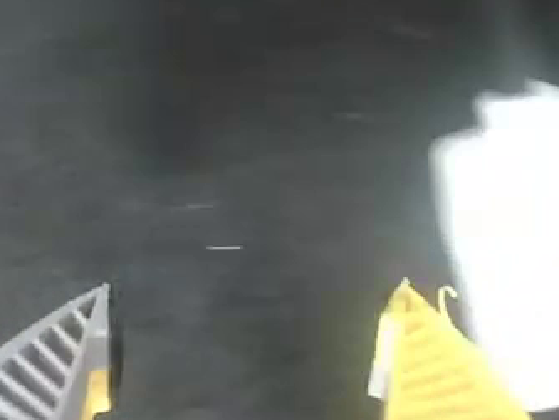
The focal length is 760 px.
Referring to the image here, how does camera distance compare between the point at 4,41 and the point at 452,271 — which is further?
the point at 452,271

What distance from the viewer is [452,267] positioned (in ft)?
0.500

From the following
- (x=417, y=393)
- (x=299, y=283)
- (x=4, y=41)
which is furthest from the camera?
(x=299, y=283)

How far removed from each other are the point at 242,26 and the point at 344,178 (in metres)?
0.034

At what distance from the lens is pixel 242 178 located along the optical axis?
0.141 m

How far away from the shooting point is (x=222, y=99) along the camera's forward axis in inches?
5.32

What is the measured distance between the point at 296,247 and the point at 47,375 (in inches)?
2.39

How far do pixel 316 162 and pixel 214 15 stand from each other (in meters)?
0.033

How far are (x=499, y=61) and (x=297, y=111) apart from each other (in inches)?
1.40

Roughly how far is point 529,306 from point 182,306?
0.068m

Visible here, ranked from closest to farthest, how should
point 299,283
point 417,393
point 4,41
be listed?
1. point 417,393
2. point 4,41
3. point 299,283

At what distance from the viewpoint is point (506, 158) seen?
145 millimetres

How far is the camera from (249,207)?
14.4 centimetres

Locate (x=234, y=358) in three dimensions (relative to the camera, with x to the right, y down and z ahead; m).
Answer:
(-0.009, 0.030, 0.156)

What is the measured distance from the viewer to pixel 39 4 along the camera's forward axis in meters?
0.125

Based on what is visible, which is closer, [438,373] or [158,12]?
[438,373]

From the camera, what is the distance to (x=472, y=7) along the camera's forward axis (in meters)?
0.134

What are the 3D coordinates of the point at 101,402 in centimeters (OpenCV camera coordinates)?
(-2.6, 2.8, 10.9)

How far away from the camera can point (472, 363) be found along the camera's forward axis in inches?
4.26

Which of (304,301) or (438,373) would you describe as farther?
(304,301)

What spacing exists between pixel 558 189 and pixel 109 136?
0.083 metres

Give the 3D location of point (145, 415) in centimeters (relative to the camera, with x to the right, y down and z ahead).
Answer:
(-2.8, 4.3, 15.9)

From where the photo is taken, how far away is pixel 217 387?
158 mm
